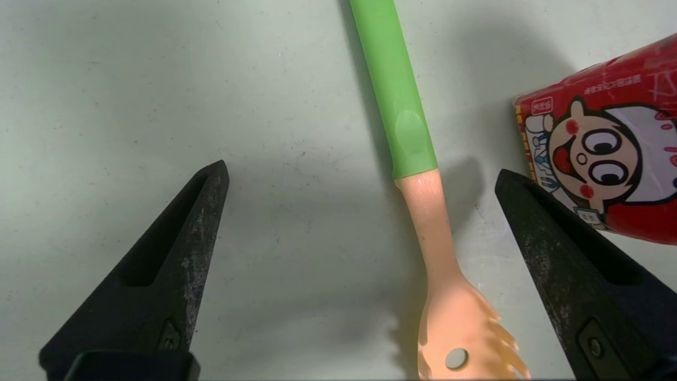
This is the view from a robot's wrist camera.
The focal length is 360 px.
the surface at (620,265) depth value: 8.0 cm.
measured depth of the pasta spoon located at (422,209): 12.4 cm.
range to the surface at (34,253): 12.3 cm.
the surface at (383,134) range from camera: 13.3 cm.
depth at the surface at (213,6): 12.4 cm.
the surface at (532,355) depth: 14.6 cm.
the surface at (671,233) distance from viewpoint: 9.2 cm.
the surface at (250,24) depth: 12.6 cm.
